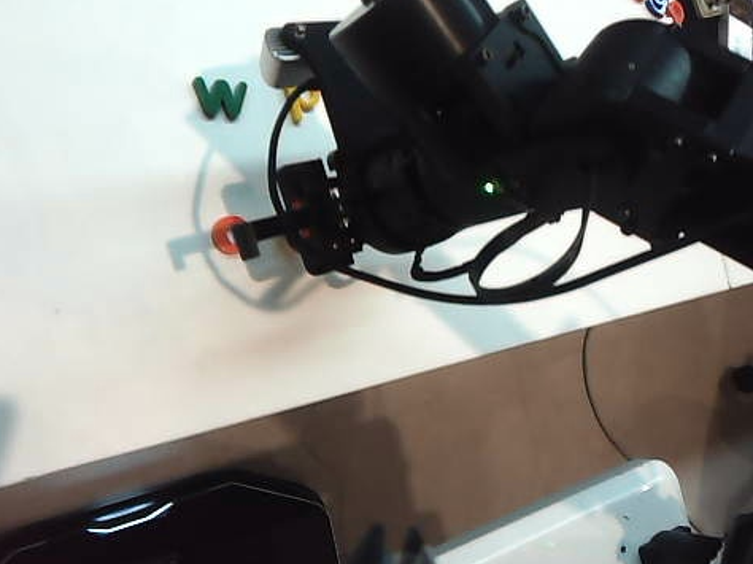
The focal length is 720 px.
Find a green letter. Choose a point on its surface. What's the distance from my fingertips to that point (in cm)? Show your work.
Where the fingertips would meet: at (392, 554), depth ~ 9.5 cm
Green letter: at (221, 94), depth ~ 45.3 cm
Ahead = object depth - fingertip depth = 45.3 - 9.5 = 35.8 cm
Right of the fingertips ~ -14.2 cm
Down from the fingertips ~ -14.5 cm
Distance = sqrt(ahead**2 + right**2 + down**2) = sqrt(35.8**2 + (-14.2)**2 + (-14.5)**2) = 41.2 cm
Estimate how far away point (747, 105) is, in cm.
24.5
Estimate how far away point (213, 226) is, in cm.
44.1
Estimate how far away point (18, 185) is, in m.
0.389
